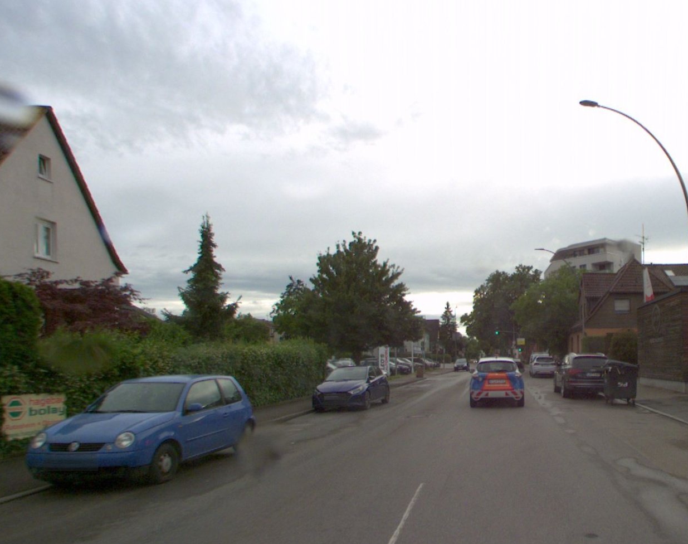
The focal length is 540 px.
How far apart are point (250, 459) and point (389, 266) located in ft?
79.1

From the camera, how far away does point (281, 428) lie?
1398 centimetres

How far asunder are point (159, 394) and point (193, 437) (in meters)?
1.63

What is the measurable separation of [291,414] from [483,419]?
6.13 m

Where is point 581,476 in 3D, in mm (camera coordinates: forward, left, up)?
(6011, -2920, -2487)

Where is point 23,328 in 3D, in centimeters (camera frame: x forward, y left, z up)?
(1111, 522, -106)

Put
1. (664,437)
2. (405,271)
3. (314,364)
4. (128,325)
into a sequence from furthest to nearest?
(405,271) → (314,364) → (128,325) → (664,437)

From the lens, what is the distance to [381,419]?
14.5m

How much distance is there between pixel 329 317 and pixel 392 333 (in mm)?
4092

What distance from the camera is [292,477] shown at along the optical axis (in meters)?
7.69

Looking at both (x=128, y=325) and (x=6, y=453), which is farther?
(x=128, y=325)

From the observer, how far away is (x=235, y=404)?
10131mm

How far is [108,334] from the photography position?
13.9 meters

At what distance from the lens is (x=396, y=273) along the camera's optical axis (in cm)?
3284

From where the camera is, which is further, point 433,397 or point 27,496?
point 433,397

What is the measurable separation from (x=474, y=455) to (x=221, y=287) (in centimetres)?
1451

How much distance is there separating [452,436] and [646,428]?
4.30m

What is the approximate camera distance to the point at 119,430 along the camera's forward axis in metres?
8.00

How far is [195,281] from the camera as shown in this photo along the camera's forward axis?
2139 centimetres

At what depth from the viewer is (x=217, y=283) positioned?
20980 millimetres

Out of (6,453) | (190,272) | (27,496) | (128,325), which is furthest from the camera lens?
(190,272)

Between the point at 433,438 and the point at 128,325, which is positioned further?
the point at 128,325

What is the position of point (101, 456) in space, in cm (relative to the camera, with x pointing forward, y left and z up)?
(771, 294, -235)
